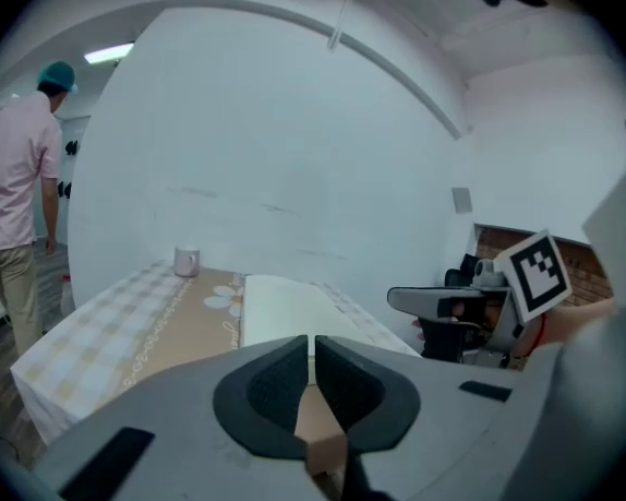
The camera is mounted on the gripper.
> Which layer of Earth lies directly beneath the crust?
The mantle
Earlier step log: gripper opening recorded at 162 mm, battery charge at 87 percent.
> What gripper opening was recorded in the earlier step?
The recorded gripper opening was 162 mm.
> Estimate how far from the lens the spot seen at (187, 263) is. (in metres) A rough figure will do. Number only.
0.45
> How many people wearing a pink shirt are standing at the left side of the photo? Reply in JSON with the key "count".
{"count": 1}
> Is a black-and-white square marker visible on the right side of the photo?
Yes, a black-and-white square marker is visible on the right side.
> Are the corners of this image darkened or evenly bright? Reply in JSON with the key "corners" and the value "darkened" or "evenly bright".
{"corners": "darkened"}
